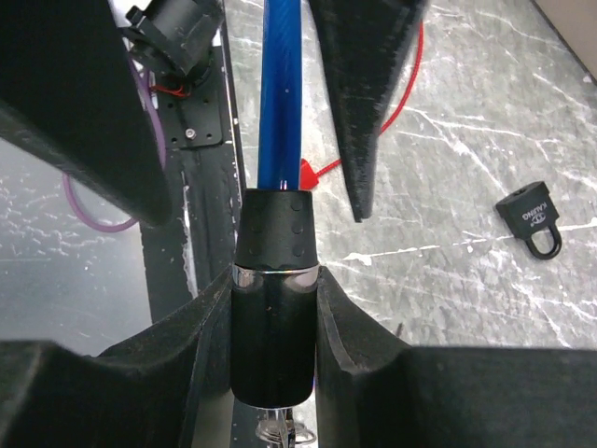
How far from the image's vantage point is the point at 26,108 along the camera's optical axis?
0.275 ft

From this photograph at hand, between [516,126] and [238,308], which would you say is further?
[516,126]

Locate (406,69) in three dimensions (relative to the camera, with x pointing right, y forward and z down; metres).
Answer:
(0.129, 0.486, -0.186)

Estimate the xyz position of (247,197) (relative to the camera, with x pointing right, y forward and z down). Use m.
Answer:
(-0.014, 0.112, -0.007)

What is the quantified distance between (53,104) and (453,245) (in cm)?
46.6

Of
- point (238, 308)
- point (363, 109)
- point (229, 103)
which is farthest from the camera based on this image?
point (229, 103)

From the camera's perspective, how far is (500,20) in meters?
0.495

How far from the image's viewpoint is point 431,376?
3.2cm

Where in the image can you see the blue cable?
[280,93]

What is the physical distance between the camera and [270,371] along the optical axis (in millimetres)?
107

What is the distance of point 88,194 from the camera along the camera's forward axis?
458 millimetres

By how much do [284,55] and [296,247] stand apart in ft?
0.183

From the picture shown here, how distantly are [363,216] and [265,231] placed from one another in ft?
0.100

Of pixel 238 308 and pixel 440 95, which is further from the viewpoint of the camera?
pixel 440 95

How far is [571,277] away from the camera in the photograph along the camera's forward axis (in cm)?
49.3

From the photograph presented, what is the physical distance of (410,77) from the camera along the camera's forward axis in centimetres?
48.5

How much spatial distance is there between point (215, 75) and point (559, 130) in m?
0.421

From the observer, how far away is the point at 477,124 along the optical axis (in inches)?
19.30
